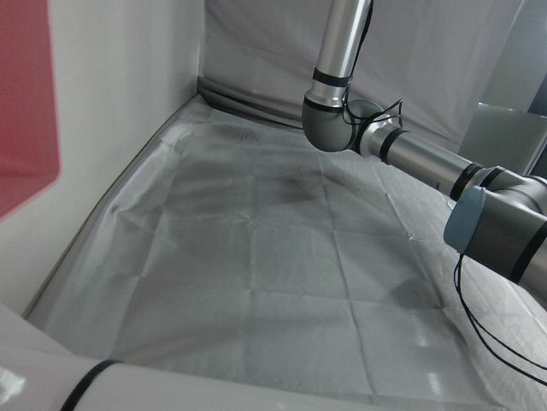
### What's the camera's distance to the spot at pixel (158, 300)? (in cm) Use a full sentence.
In this image, the depth of the spot at pixel (158, 300) is roughly 62 centimetres.

### quick q: the spot at pixel (156, 273) under 31 centimetres from the cam?
No

### Is the spot at pixel (402, 136) farther from the camera than the spot at pixel (86, 38)?
Yes

### what's the real distance the spot at pixel (86, 38) to the spot at pixel (149, 351)
(in cm) Use a full sentence.
Taking depth into account, the spot at pixel (86, 38) and the spot at pixel (149, 351) are 45 centimetres apart.

